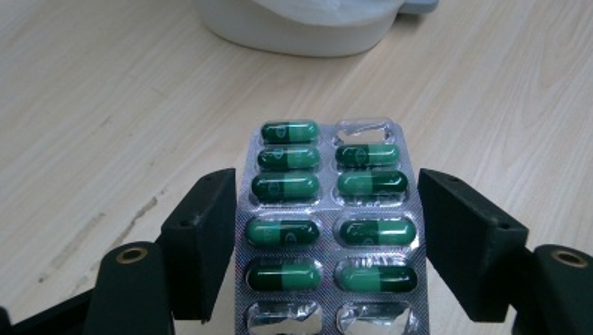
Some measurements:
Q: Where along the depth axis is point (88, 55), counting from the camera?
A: It's 28.9 centimeters away.
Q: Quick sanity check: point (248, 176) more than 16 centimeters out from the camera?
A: no
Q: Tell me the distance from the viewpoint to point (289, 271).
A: The depth is 8.1 centimeters.
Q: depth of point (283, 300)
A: About 8.2 centimeters.
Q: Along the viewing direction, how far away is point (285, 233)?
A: Estimated at 8.3 centimeters.
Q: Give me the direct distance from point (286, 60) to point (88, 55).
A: Around 17.8 centimeters, point to point.
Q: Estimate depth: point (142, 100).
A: It's about 26.7 centimeters away.
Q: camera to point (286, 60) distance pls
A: Roughly 27.7 centimeters.
